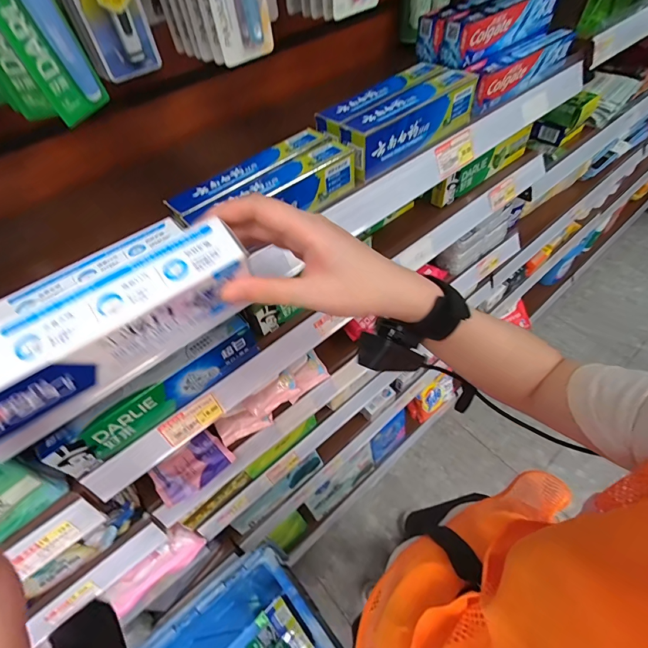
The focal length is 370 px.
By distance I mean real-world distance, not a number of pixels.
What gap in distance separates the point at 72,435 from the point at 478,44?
0.646m

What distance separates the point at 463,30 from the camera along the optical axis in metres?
0.438

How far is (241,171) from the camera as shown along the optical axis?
36.9 centimetres

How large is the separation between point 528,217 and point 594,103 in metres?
0.316

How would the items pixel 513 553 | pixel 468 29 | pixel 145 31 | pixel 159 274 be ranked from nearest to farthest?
pixel 159 274 → pixel 513 553 → pixel 145 31 → pixel 468 29

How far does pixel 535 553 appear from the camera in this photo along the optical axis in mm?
251

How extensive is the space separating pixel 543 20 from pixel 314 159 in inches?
16.92

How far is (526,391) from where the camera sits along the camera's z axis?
372 millimetres

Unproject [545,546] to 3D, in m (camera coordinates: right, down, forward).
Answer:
(0.148, 0.149, 0.245)

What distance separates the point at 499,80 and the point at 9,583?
0.645 meters

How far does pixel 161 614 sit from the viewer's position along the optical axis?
0.825 meters

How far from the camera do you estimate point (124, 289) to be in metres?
0.216

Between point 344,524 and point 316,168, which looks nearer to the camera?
point 316,168

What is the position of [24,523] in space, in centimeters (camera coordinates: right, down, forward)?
(-31.5, 21.0, 38.5)

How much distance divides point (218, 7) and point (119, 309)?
0.887 feet

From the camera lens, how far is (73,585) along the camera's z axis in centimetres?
50.7

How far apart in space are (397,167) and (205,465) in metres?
0.486

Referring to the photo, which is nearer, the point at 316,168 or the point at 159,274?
the point at 159,274

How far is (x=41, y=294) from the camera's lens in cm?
27.9

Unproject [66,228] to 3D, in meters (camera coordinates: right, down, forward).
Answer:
(-0.320, -0.119, 0.454)

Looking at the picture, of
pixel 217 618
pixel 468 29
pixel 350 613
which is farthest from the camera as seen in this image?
pixel 350 613

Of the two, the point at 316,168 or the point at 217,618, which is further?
the point at 217,618

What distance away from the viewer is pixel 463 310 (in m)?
0.294
